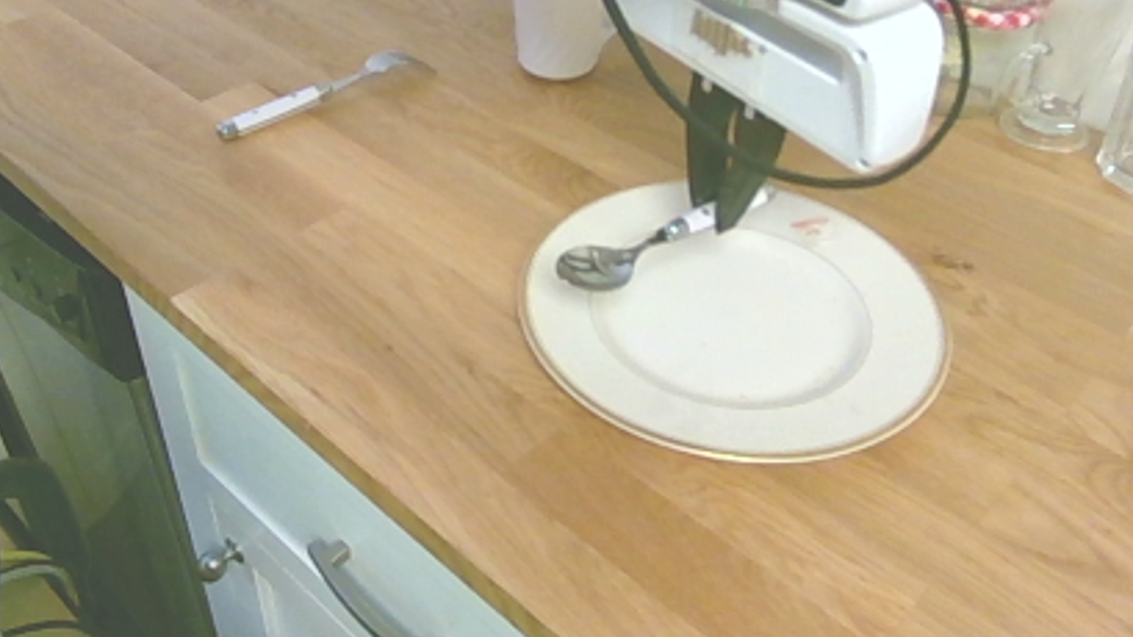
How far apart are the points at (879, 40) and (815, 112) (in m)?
0.060
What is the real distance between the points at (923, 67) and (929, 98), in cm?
1.9
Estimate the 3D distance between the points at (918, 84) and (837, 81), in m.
0.035
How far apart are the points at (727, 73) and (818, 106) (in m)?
0.060
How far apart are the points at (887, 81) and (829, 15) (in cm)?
3.8
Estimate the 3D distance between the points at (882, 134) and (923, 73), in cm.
3.1
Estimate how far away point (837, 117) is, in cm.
50.6
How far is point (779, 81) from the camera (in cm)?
52.9
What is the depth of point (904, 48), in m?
0.467
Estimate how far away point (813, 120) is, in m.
0.520
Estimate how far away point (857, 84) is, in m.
0.489
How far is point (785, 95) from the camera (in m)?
0.529
